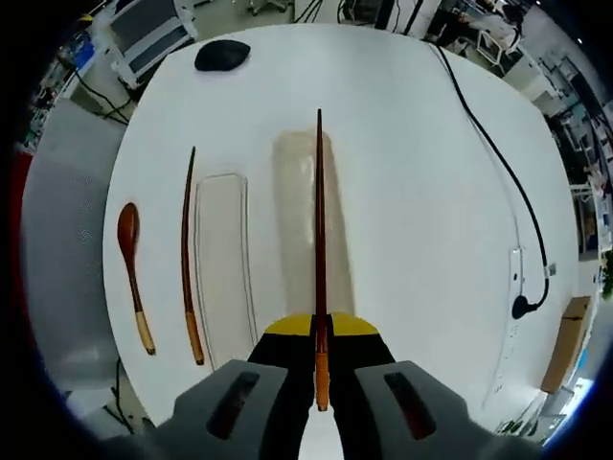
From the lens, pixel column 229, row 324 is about 15.9 centimeters away.
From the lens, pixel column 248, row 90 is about 20.4 centimeters away.
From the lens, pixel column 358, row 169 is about 18.9 centimeters away.
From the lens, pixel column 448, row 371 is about 15.5 centimeters away.
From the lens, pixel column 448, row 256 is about 17.8 centimeters away.
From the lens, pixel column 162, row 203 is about 17.5 centimeters away.
